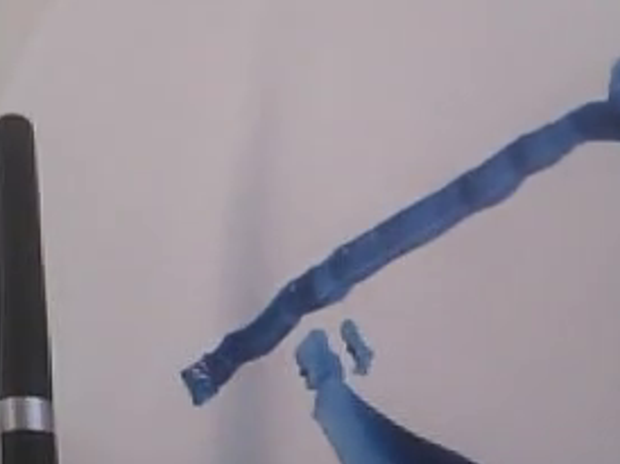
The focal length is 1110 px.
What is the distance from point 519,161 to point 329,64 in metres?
0.047

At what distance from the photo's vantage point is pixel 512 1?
0.209 metres

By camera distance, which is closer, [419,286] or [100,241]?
[419,286]

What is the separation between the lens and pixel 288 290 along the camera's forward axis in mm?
213

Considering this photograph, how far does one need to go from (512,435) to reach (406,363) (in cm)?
2.3

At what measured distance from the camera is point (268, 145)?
227 millimetres

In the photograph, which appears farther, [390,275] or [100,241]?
[100,241]

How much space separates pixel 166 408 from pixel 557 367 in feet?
0.253

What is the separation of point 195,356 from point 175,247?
25mm

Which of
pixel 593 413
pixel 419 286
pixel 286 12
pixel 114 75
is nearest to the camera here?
pixel 593 413

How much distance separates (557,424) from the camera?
0.179 meters

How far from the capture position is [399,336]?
0.650 ft

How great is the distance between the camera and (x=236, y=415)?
20.9cm

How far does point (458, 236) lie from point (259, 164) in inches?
1.88

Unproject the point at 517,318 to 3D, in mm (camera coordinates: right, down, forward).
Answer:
(33, 14, 189)

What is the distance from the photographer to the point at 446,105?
20.9 cm

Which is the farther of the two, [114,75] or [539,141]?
[114,75]

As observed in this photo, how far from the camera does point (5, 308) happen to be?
19.3 centimetres

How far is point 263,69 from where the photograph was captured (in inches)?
9.23

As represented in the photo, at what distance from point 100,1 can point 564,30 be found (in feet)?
0.381

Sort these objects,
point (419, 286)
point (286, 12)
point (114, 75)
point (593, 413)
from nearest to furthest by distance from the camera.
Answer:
point (593, 413), point (419, 286), point (286, 12), point (114, 75)

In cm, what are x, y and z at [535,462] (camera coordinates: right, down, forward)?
(3.5, 3.6, 17.9)

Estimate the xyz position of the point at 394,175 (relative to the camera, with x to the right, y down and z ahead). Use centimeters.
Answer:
(1.5, -1.0, 20.9)
